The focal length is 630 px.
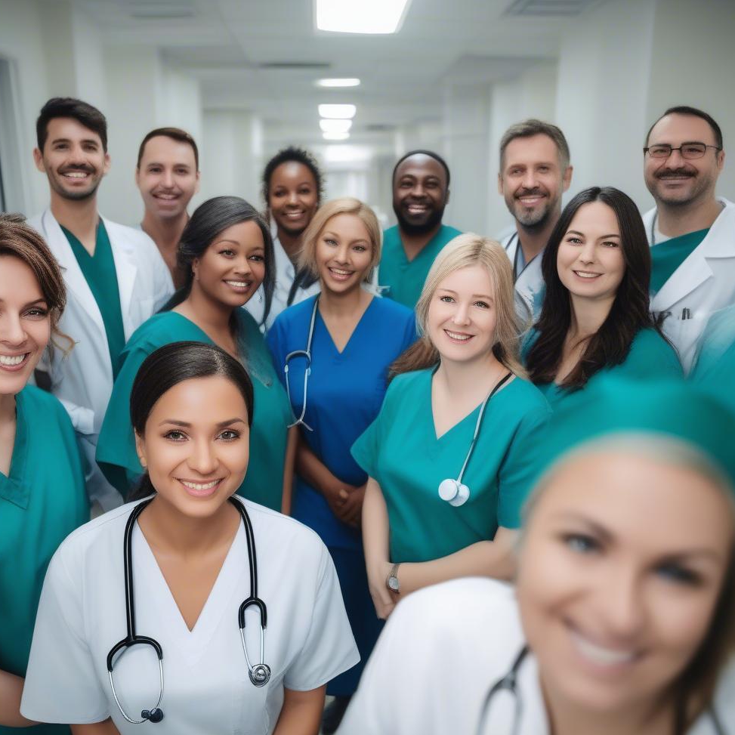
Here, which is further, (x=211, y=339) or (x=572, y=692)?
(x=211, y=339)

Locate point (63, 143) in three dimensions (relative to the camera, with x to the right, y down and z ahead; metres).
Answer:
(-1.01, -0.74, 2.10)

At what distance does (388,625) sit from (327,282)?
1.20 meters

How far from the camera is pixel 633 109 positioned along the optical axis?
3379mm

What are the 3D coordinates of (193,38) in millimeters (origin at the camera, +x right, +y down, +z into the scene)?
(-1263, -2387, 4621)

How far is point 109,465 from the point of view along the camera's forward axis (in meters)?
1.48

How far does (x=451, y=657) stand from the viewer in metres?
0.68

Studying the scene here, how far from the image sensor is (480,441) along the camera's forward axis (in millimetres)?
1270

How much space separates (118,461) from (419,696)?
3.13 ft

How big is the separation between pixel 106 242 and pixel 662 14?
9.29 feet

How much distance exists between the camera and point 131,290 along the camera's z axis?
82.2 inches

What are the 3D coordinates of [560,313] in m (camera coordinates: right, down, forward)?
(0.49, -0.14, 1.62)

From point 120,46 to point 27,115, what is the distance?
158cm

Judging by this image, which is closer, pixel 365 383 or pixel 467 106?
pixel 365 383

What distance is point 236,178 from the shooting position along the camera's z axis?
8.36 meters

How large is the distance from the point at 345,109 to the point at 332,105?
0.39 meters

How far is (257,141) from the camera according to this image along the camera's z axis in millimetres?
9003

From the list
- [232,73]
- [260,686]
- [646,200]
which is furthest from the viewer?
[232,73]

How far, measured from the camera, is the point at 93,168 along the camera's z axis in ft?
6.93

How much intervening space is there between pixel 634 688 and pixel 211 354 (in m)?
0.84

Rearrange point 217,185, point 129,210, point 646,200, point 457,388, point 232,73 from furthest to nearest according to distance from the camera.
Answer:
point 217,185, point 232,73, point 129,210, point 646,200, point 457,388

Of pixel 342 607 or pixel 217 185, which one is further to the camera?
pixel 217 185

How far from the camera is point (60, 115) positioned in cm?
211
